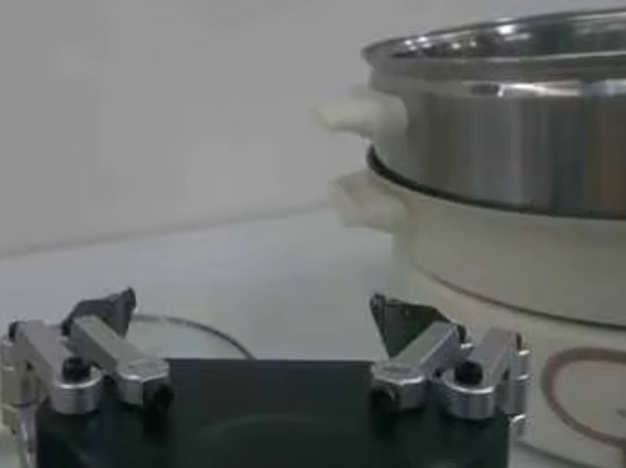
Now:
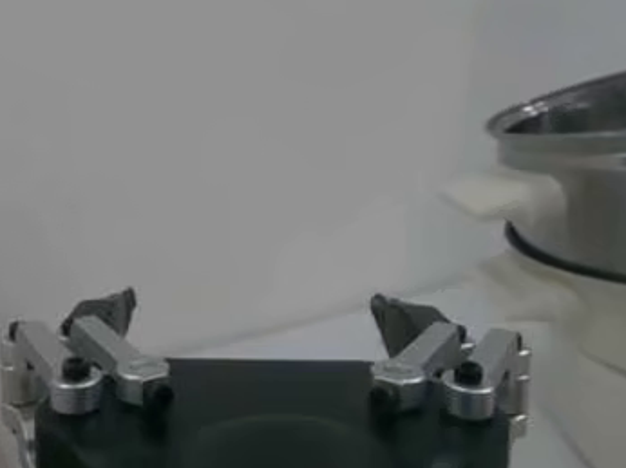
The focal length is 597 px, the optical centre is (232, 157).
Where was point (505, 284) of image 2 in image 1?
[361, 197]
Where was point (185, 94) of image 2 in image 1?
out of view
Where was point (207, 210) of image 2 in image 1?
[114, 108]
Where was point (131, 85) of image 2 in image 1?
out of view
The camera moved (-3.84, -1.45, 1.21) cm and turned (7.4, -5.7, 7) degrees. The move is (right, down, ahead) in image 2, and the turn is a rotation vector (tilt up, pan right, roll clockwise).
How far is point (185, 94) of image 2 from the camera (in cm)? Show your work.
Match in image 1: out of view, so can't triangulate
Depth ≈ 67.4 cm
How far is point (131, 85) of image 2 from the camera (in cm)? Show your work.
Match in image 1: out of view, so can't triangulate
Depth ≈ 67.3 cm
